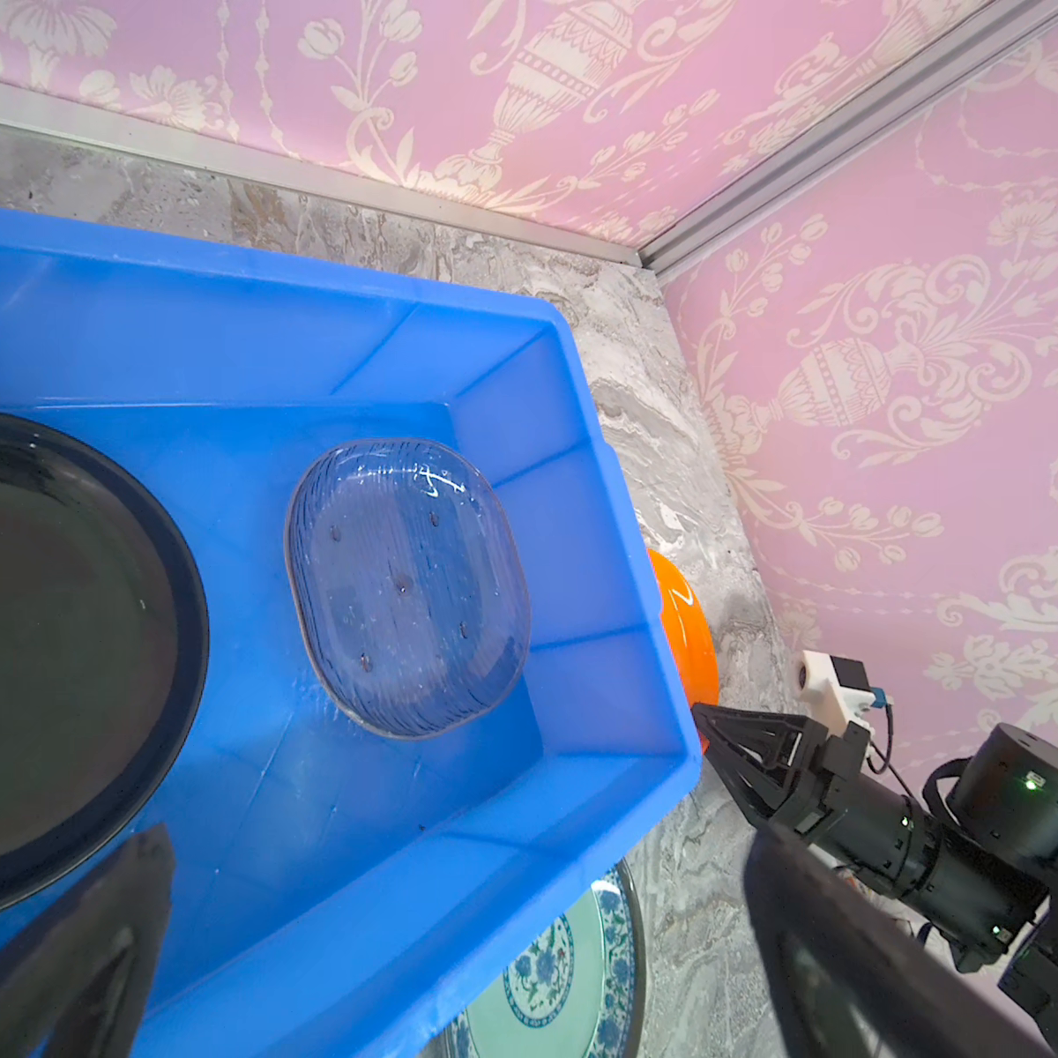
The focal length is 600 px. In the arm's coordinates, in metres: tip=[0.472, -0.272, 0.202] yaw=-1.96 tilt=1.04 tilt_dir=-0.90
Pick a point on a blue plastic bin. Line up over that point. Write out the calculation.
Blue plastic bin: pixel (379, 865)
Spot straight below the gripper: (149, 818)
Gap right in the picture ~ 0.102 m
Gap up in the picture ~ -0.022 m
Picture right, in the arm's axes = (cos(yaw), sin(yaw)) = (cos(-1.96), sin(-1.96)) = (-0.379, -0.925)
Picture up, in the arm's axes = (-sin(yaw), cos(yaw)) = (0.925, -0.379)
Move = gap right * picture right + gap up * picture up = 0.102 * (-0.379, -0.925) + (-0.022) * (0.925, -0.379) = (-0.059, -0.086) m
New position = tip + move = (0.472, -0.272) + (-0.059, -0.086) = (0.413, -0.358) m
Length of the move = sqrt((-0.059)**2 + (-0.086)**2) = 0.104 m
Already lined up (within 0.02 m)? 0.104 >= 0.02, so no
